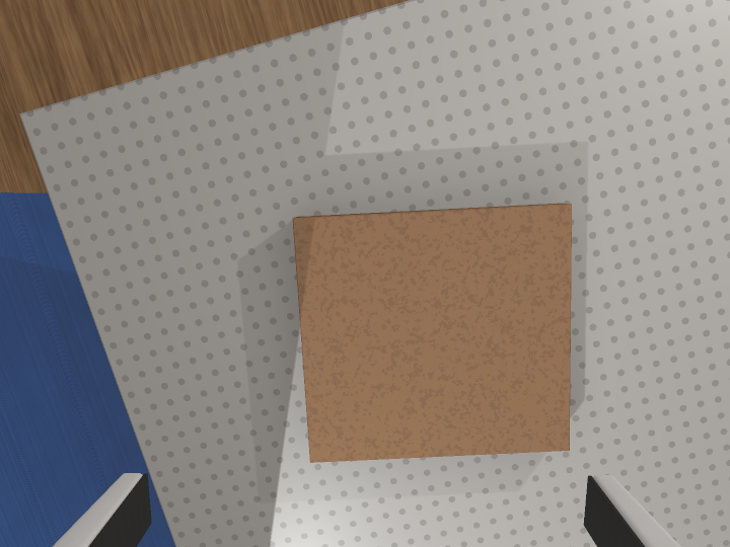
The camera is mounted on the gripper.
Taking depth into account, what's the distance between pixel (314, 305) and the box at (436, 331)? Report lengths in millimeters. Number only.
93
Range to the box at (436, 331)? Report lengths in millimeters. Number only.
381
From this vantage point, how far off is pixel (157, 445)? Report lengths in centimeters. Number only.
42.2
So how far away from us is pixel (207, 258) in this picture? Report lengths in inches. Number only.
15.7
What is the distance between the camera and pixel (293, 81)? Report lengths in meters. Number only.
0.379
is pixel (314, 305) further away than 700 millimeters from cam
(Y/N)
N
